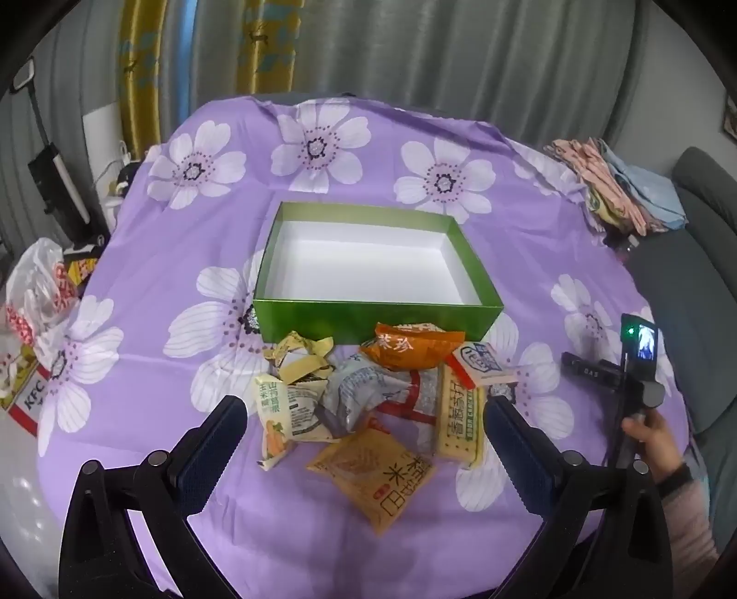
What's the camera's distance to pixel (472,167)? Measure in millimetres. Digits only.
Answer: 564
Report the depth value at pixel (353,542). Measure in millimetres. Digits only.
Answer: 180
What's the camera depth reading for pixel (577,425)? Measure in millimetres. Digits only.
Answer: 276
